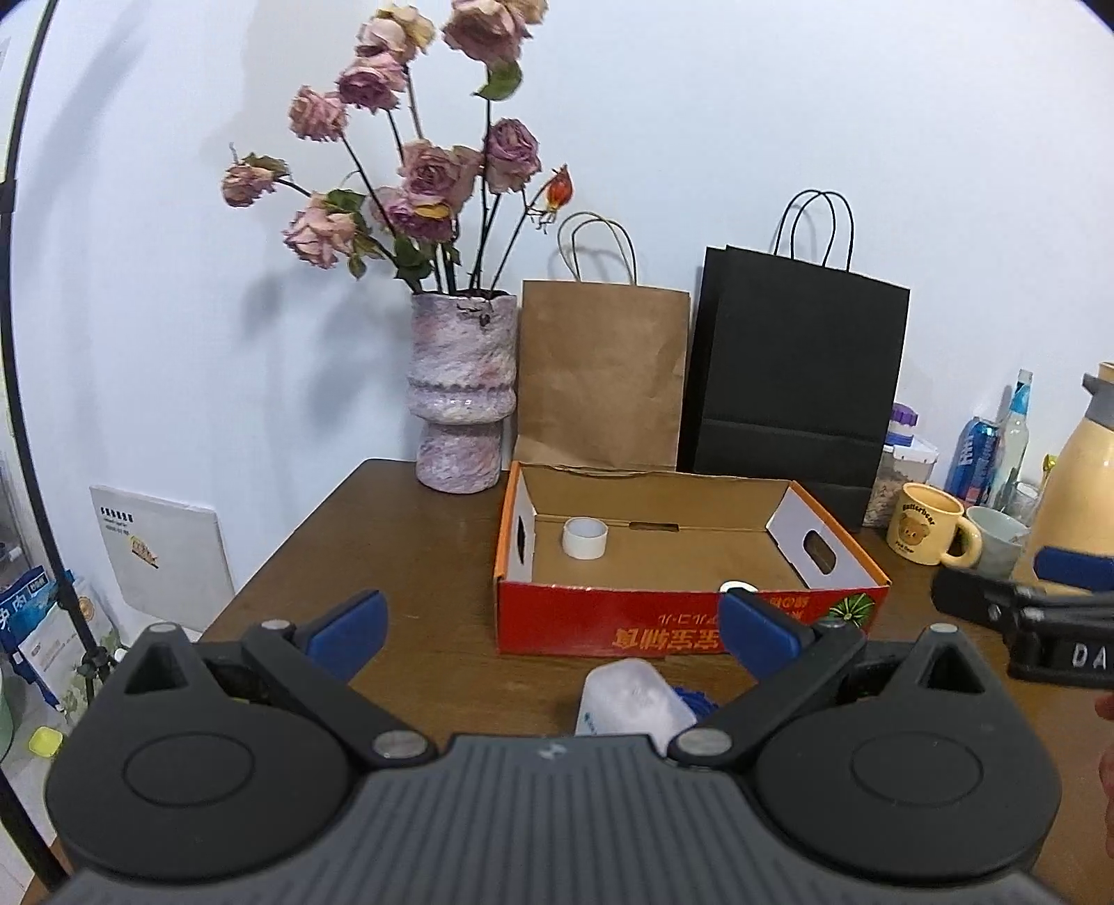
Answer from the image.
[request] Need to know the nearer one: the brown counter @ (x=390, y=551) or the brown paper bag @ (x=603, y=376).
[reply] the brown counter
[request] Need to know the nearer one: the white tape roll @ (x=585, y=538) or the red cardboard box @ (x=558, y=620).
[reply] the red cardboard box
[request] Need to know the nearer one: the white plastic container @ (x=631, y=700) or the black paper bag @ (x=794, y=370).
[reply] the white plastic container
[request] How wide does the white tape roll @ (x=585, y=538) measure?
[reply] 0.045 m
